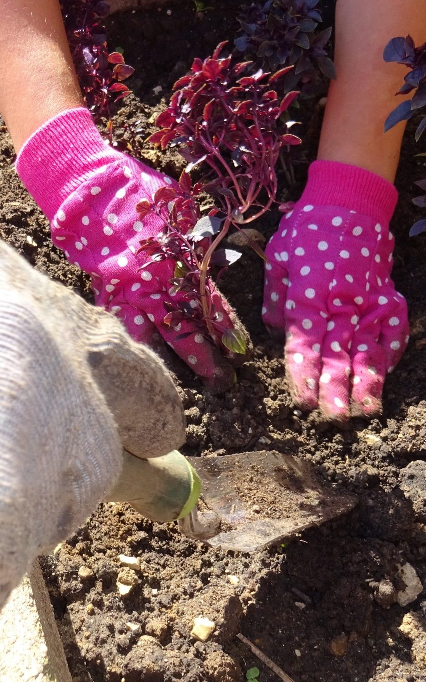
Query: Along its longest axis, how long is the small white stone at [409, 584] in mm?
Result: about 27 millimeters
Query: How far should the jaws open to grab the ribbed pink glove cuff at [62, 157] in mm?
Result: about 69 millimeters
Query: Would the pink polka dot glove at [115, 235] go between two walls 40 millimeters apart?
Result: no
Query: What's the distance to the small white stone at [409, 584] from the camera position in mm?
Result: about 513 millimeters
